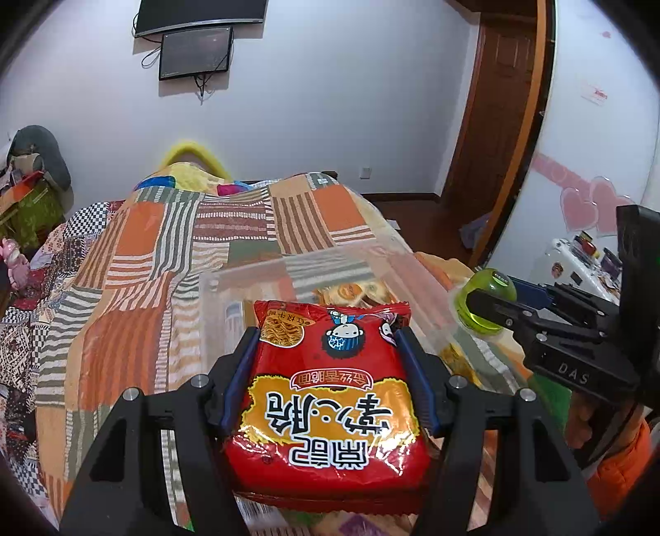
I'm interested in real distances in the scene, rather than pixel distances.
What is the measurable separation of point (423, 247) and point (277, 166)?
1.091 meters

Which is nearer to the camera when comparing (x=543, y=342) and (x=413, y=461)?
(x=413, y=461)

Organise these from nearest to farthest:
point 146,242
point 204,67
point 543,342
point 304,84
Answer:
point 543,342 → point 146,242 → point 204,67 → point 304,84

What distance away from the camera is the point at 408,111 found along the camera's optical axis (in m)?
1.610

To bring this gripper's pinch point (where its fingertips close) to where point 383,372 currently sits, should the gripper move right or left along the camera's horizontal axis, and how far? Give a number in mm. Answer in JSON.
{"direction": "right", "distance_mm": 21}

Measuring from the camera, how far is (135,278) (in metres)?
0.421

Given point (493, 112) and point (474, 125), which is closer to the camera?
point (493, 112)

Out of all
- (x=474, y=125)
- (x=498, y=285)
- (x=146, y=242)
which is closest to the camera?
(x=498, y=285)

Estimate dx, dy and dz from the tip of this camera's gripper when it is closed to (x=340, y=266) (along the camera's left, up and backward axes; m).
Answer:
(-0.014, 0.036, -0.261)

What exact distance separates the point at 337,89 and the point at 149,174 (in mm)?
1284

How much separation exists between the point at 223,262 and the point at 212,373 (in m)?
0.417

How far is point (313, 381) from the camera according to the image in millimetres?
88

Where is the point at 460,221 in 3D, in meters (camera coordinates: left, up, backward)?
(-1.131, 0.398, -1.994)

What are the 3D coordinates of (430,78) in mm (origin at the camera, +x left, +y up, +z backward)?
(-776, 1464, -1464)

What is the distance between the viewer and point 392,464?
60 mm

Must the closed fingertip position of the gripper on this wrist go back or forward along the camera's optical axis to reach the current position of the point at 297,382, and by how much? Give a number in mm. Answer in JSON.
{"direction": "back", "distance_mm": 44}

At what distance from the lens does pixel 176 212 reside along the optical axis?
555mm

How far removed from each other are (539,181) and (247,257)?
1279 millimetres

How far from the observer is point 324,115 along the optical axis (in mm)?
1421

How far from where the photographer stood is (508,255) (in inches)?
43.29

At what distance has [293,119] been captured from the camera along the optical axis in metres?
1.364

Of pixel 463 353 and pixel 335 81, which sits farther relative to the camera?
pixel 335 81

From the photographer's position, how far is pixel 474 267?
1.301m

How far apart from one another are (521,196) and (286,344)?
1359 millimetres

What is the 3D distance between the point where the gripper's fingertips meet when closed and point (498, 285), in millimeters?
125

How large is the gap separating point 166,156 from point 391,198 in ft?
5.723

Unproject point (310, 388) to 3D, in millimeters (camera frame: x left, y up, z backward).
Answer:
(7, -44, -85)
